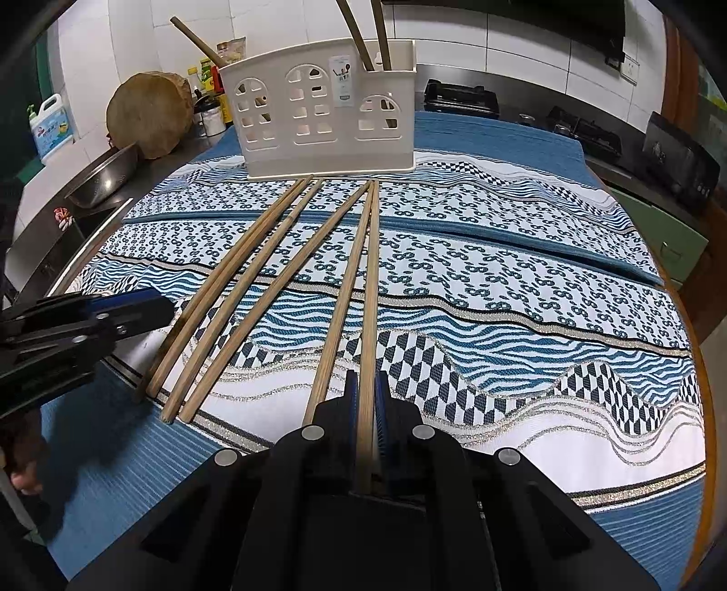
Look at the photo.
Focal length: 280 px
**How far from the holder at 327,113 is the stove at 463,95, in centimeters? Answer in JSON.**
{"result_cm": 61.2}

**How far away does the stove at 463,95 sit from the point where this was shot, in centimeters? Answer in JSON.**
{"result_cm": 55.9}

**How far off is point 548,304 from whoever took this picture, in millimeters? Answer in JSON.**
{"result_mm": 148}

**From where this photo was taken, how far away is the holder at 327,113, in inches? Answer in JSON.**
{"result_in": 8.3}

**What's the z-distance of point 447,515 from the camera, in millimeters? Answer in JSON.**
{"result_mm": 47}

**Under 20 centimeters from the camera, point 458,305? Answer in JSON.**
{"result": true}

